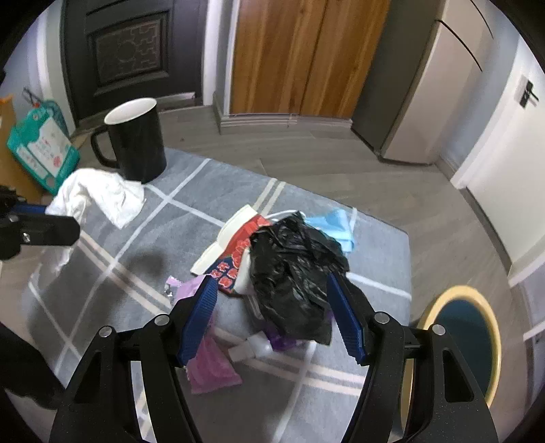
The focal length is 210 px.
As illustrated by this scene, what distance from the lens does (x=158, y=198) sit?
266mm

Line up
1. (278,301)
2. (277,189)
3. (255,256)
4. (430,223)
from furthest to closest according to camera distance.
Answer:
1. (430,223)
2. (277,189)
3. (255,256)
4. (278,301)

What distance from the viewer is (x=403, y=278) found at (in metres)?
0.239

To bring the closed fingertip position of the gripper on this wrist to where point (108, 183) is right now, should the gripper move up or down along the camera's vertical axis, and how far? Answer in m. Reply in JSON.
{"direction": "up", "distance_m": 0.062}

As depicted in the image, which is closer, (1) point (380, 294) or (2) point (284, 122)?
(1) point (380, 294)

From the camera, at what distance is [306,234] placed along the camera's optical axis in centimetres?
17.4

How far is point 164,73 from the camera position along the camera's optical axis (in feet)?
2.723

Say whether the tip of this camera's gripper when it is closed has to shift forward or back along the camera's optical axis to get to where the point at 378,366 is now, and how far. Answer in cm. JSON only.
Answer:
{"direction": "back", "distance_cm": 8.1}

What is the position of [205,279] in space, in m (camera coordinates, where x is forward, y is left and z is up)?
(0.110, 0.037, -0.030)

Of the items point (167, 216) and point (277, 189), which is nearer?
point (167, 216)

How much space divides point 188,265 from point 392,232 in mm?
288

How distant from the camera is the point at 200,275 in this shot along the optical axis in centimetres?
18.9

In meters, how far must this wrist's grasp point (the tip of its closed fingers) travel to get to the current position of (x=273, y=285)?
0.003

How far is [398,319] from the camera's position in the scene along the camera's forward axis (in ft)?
0.670

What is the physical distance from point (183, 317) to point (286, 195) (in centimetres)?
24.3

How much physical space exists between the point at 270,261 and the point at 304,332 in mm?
54

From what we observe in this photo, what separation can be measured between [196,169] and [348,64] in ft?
2.569

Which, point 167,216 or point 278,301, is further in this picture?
point 167,216

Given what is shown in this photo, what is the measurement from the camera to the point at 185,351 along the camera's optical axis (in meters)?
0.065

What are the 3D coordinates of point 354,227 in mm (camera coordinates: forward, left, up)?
(281, -114, -2)

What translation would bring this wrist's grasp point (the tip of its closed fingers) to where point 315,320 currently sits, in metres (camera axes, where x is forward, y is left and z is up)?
(0.002, -0.028, -0.028)

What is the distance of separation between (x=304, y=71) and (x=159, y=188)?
70.2 centimetres

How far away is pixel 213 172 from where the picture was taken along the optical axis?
1.011ft

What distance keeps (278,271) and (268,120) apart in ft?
2.643

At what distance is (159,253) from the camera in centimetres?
22.1

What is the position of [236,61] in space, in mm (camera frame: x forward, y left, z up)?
(548, 125, 562)

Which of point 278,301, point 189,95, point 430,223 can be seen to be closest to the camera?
point 278,301
